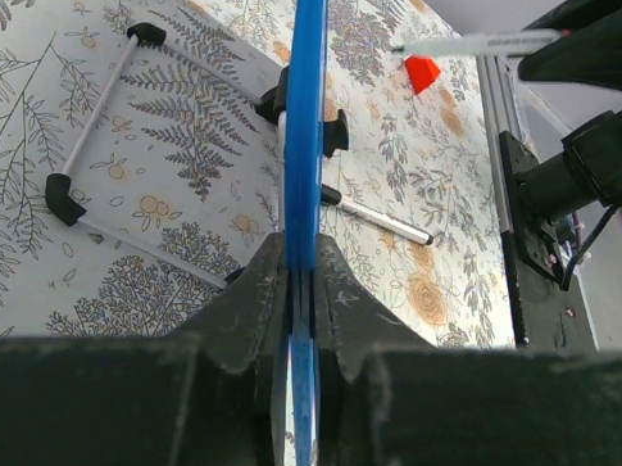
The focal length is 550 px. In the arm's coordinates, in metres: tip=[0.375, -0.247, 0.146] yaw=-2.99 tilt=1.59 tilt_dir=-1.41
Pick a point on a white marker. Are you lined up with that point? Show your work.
White marker: pixel (503, 44)
Going straight down, the gripper lands at: (105, 392)
Error right in the picture: about 0.090 m
Error up in the picture: about 0.131 m
Picture right, in the arm's axes = (cos(yaw), sin(yaw)) = (cos(-2.99), sin(-2.99)) = (-0.989, -0.151)
Picture up, in the arm's axes = (-sin(yaw), cos(yaw)) = (0.151, -0.989)
Move = error right * picture right + error up * picture up = 0.090 * (-0.989, -0.151) + 0.131 * (0.151, -0.989) = (-0.069, -0.143) m
Goal = tip + move = (0.375, -0.247) + (-0.069, -0.143) = (0.306, -0.390) m
Distance to move = sqrt((-0.069)^2 + (-0.143)^2) = 0.159 m
Lined up (within 0.02 m)? 0.159 >= 0.02, so no
